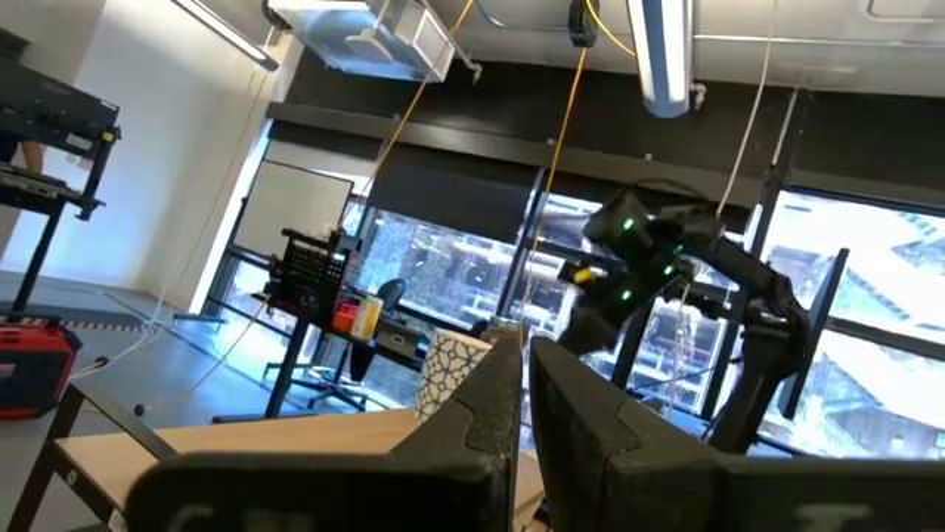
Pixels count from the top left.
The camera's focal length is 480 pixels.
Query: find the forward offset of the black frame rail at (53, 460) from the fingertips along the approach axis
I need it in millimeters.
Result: 116 millimeters
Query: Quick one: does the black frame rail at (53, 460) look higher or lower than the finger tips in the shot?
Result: lower
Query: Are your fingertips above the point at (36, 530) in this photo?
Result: yes
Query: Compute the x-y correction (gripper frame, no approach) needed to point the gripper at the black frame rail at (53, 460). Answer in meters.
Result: left by 0.249 meters / down by 0.136 meters
